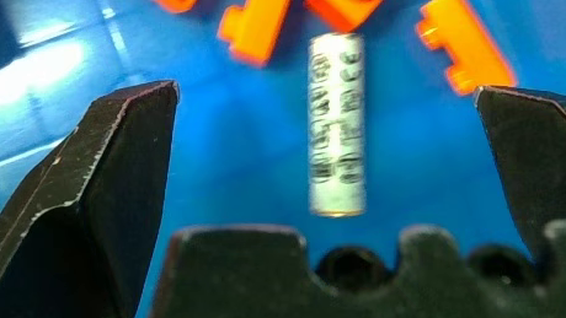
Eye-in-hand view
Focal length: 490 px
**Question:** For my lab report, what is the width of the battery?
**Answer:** 15 mm.

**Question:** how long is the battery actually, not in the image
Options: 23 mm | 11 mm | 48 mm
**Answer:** 48 mm

